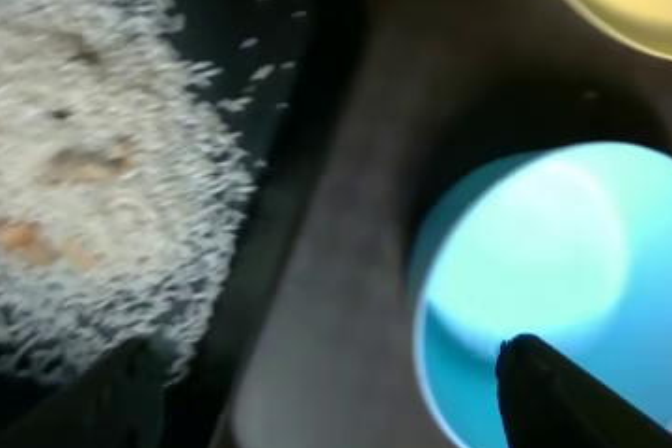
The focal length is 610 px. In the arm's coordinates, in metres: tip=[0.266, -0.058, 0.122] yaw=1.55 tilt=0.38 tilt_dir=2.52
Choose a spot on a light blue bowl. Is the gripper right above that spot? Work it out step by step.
Light blue bowl: pixel (575, 249)
Where the gripper would land: (245, 196)
Offset right in the image ≈ 0.133 m
Offset up in the image ≈ -0.025 m
Image right, in the arm's axes = (cos(yaw), sin(yaw)) = (cos(1.55), sin(1.55)) = (0.021, 1.000)
Image up, in the arm's axes = (-sin(yaw), cos(yaw)) = (-1.000, 0.021)
Move = offset right × image right + offset up × image up = 0.133 × (0.021, 1.000) + (-0.025) × (-1.000, 0.021) = (0.028, 0.132) m
Goal = tip + move = (0.266, -0.058) + (0.028, 0.132) = (0.294, 0.074) m
Length of the move = √(0.028² + 0.132²) = 0.135 m
Lined up (within 0.02 m)? 0.135 ≥ 0.02, so no
